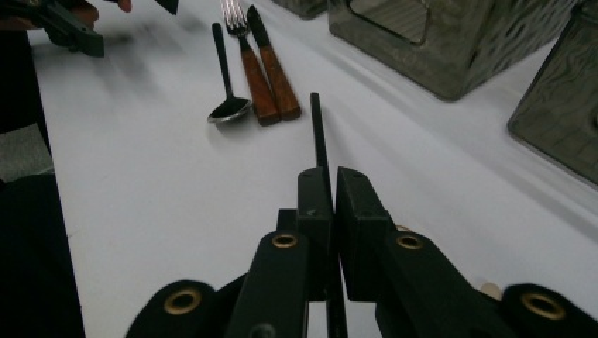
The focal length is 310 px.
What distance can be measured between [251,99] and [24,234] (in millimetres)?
238

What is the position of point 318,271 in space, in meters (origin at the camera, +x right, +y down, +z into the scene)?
(0.005, 0.025, 0.075)

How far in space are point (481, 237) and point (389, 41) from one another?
0.520 ft

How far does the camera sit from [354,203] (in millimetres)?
78

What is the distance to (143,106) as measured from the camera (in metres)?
0.268

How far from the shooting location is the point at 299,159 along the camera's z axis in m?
0.207

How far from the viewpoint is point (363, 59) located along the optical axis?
267 mm

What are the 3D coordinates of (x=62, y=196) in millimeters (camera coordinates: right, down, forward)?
(-166, 19, 215)

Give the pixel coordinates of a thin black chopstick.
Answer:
[319, 138]

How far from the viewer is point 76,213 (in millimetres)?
203

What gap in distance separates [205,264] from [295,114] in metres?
0.121

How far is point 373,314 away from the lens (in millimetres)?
141

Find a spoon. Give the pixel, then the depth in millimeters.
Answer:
[227, 106], 243 millimeters

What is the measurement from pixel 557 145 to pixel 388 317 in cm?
17.5

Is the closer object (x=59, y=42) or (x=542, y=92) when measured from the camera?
(x=542, y=92)

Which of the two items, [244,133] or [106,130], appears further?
[106,130]

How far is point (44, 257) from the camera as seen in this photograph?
0.262 m

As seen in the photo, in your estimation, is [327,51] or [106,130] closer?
[106,130]

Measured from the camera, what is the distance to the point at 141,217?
7.66 inches
